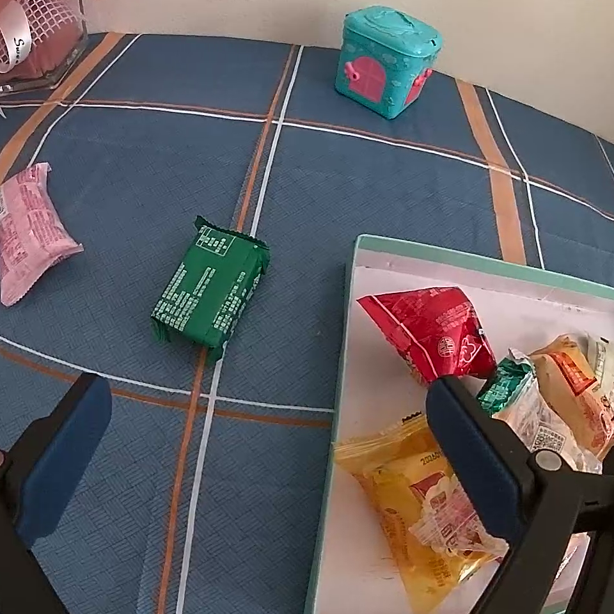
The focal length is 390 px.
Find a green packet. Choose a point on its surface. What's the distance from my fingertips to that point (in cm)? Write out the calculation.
Where the fingertips would meet: pixel (265, 369), depth ~ 13.1 cm
Green packet: pixel (212, 299), depth ~ 21.0 cm
Ahead = object depth - fingertip depth = 21.0 - 13.1 = 7.9 cm
Right of the fingertips ~ -2.9 cm
Down from the fingertips ~ -1.8 cm
Total distance = sqrt(ahead**2 + right**2 + down**2) = sqrt(7.9**2 + (-2.9)**2 + (-1.8)**2) = 8.6 cm
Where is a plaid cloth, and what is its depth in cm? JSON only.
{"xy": [141, 161], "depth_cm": 28.8}
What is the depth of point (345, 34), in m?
0.305
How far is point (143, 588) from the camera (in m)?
0.146
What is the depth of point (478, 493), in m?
0.068
